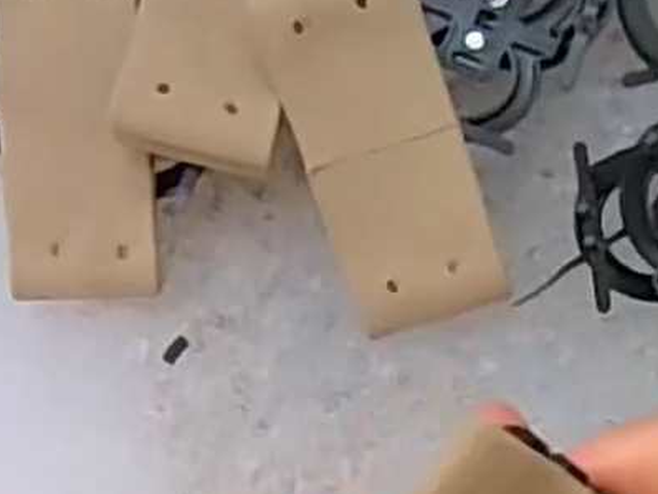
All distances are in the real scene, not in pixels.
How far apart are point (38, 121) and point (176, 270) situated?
0.035 m

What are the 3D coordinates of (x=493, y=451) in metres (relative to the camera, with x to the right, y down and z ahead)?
(0.016, 0.020, 0.120)

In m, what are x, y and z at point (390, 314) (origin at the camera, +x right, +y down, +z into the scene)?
(0.011, 0.012, 0.213)

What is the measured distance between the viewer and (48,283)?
224 mm

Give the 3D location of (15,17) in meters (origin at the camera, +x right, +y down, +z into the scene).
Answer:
(-0.054, -0.040, 0.225)

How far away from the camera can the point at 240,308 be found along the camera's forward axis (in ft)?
0.732

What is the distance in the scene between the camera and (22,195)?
0.735ft

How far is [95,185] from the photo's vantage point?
22.2cm

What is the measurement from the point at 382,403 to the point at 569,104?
0.063m

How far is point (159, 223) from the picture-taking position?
0.225 meters

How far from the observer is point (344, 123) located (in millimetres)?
209

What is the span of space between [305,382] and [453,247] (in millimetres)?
36

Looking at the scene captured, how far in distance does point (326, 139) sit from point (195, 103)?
22mm

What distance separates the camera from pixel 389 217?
0.691 ft

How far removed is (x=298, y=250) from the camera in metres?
0.225

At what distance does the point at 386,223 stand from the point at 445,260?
0.012 m

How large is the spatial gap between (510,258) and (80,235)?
7.6 centimetres

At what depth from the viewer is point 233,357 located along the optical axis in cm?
22.1
